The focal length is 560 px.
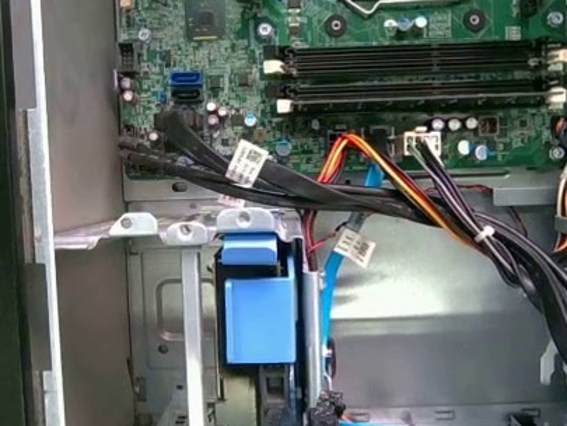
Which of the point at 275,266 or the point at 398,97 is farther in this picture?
the point at 398,97

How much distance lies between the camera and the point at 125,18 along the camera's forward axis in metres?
0.30

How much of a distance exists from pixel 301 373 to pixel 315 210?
0.09 metres

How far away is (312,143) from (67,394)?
0.566ft

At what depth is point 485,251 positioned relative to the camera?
253 mm

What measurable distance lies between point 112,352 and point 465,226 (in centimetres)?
18.4

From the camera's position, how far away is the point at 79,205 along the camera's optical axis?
0.760 ft

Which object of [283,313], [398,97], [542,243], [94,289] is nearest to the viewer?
[283,313]

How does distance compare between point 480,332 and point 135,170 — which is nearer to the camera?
point 135,170

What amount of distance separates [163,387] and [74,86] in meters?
0.18

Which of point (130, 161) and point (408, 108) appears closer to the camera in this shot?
point (130, 161)

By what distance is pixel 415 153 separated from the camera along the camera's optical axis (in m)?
0.28

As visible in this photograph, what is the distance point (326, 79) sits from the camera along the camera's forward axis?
11.61 inches

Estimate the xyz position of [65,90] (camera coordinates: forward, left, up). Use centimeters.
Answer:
(21.9, 8.8, 4.9)

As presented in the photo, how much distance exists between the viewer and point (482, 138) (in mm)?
303

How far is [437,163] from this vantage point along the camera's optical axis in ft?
0.86

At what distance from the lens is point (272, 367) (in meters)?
0.17

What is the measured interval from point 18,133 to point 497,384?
0.969ft

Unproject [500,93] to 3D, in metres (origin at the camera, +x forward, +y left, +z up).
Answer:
(0.293, -0.114, 0.063)

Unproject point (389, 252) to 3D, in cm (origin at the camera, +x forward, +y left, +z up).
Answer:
(32.5, -6.2, -2.3)

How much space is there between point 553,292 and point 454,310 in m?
0.10

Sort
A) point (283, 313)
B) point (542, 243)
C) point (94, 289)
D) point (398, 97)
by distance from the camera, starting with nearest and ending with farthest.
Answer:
point (283, 313)
point (94, 289)
point (398, 97)
point (542, 243)

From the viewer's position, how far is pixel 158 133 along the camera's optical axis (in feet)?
0.97
